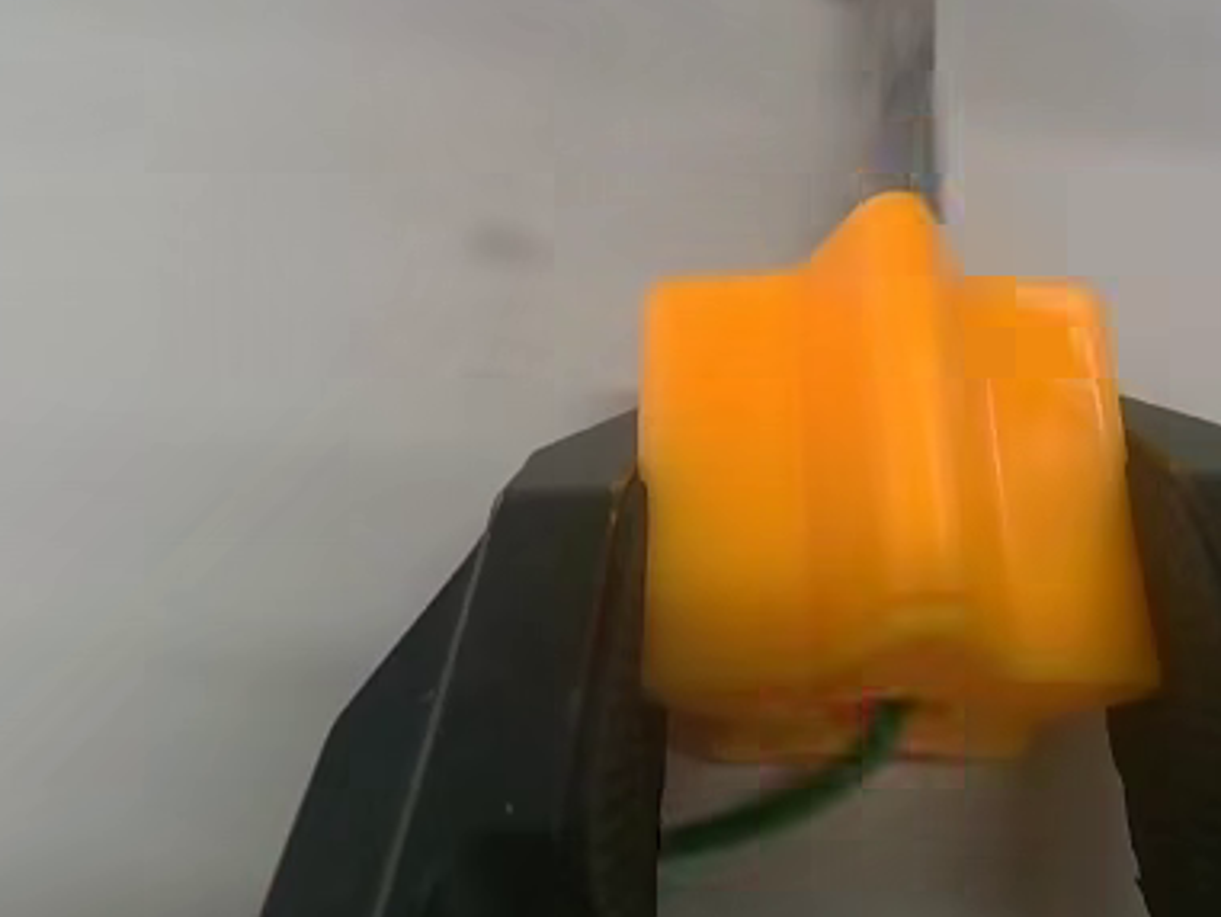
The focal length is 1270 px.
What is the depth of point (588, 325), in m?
0.109
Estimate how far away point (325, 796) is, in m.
0.062
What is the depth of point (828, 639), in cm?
7.4
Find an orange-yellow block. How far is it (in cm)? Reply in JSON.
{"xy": [889, 488], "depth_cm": 7.4}
